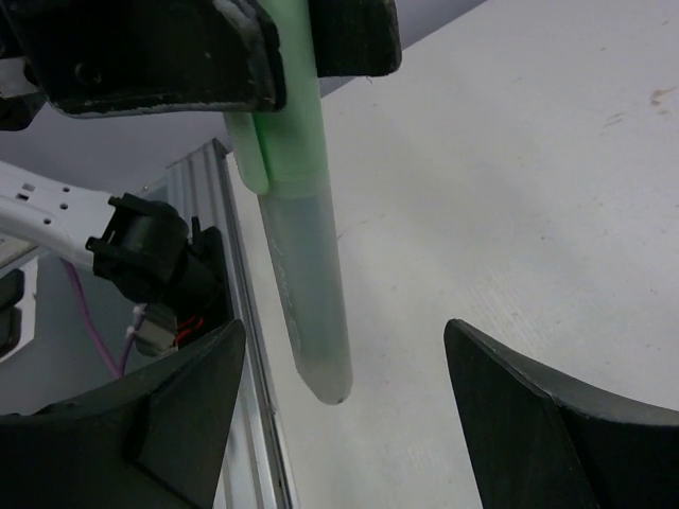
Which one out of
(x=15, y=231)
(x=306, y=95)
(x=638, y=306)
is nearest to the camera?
(x=306, y=95)

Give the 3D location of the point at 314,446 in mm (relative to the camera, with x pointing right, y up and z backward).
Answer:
(-29, -161, -360)

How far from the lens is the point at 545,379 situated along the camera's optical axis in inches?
3.53

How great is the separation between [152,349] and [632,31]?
2.137 feet

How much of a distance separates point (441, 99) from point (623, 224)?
0.875 feet

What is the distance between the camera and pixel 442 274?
0.396 m

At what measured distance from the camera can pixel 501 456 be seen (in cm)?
9.6

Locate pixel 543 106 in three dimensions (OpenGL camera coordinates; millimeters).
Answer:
(213, 169, -451)

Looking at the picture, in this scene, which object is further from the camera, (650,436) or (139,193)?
(139,193)

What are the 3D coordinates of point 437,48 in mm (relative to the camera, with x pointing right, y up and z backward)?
(125, 296, -576)

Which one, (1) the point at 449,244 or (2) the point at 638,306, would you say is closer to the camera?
(2) the point at 638,306

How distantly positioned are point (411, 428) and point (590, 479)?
0.971ft

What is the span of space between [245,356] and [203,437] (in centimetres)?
34.0

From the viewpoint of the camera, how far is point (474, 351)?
0.116 metres

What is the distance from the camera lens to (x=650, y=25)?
1.478 feet

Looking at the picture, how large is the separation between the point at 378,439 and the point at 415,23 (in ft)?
1.895

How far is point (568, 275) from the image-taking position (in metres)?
0.350

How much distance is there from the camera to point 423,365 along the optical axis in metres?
0.359

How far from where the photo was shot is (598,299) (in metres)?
0.331

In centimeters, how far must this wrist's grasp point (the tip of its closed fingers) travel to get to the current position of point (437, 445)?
22.6

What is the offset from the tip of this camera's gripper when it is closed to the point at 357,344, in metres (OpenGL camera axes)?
(0.010, -0.060, -0.246)

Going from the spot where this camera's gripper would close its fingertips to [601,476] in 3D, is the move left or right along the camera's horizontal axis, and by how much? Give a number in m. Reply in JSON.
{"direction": "right", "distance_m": 0.037}

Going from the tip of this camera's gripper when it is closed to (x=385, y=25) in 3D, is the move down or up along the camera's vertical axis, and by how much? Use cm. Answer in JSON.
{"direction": "up", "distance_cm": 5.7}

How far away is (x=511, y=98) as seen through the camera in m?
0.475

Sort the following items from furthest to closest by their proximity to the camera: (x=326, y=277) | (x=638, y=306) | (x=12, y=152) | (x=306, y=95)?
1. (x=12, y=152)
2. (x=638, y=306)
3. (x=326, y=277)
4. (x=306, y=95)

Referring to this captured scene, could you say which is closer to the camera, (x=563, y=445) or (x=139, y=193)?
(x=563, y=445)

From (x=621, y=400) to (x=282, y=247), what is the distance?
0.251 ft
